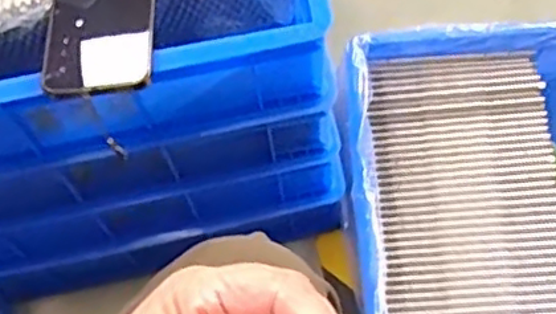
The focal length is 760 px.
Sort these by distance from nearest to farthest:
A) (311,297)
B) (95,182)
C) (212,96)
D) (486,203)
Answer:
(311,297), (212,96), (95,182), (486,203)

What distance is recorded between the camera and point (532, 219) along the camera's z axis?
0.836m

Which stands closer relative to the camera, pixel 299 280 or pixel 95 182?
pixel 299 280

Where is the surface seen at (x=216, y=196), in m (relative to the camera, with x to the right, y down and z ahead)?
(-0.064, 0.041, 0.793)

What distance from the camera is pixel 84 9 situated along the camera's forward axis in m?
0.648

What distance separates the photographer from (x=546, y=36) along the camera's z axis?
0.893 meters

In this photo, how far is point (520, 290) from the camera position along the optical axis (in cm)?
80.3

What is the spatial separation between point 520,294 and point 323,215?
0.233 m

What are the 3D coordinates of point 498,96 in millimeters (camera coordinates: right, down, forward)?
(263, -73, 894)

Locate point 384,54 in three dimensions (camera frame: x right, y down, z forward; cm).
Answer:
(12.7, -12.1, 89.8)

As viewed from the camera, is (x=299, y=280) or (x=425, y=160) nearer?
(x=299, y=280)

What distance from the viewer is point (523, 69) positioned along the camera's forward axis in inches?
35.55

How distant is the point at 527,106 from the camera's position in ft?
2.897

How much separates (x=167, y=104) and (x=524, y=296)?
43.9 centimetres

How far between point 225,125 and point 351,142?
0.234m

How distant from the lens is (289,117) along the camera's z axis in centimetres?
64.5

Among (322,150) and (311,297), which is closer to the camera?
(311,297)

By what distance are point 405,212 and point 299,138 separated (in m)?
0.203

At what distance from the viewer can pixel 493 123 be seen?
886 millimetres

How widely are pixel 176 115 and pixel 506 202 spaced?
0.417m

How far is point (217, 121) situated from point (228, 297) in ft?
1.217

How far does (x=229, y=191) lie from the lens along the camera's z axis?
0.799 m

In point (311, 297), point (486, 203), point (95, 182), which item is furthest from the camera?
point (486, 203)
